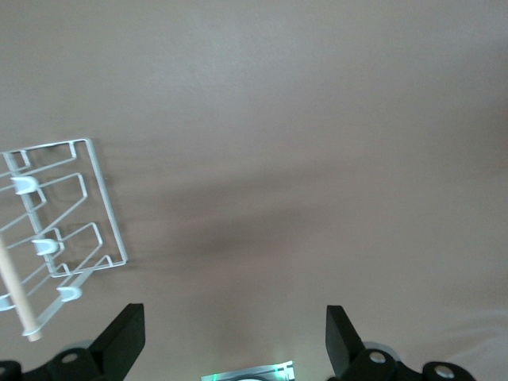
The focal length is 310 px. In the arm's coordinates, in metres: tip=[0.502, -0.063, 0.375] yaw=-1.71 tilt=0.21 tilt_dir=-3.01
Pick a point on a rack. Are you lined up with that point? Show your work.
Rack: pixel (105, 198)
Going straight down, the gripper lands at: (237, 166)
Offset right in the image ≈ -0.226 m
Offset up in the image ≈ -0.047 m
Image right, in the arm's axes = (cos(yaw), sin(yaw)) = (cos(-1.71), sin(-1.71)) = (-0.139, -0.990)
Image up, in the arm's axes = (-sin(yaw), cos(yaw)) = (0.990, -0.139)
Move = offset right × image right + offset up × image up = -0.226 × (-0.139, -0.990) + (-0.047) × (0.990, -0.139) = (-0.015, 0.230) m
Target = tip + move = (0.502, -0.063) + (-0.015, 0.230) = (0.487, 0.167) m
Distance to move = √((-0.015)² + 0.230²) = 0.230 m
Lined up (within 0.02 m)? 0.230 ≥ 0.02, so no
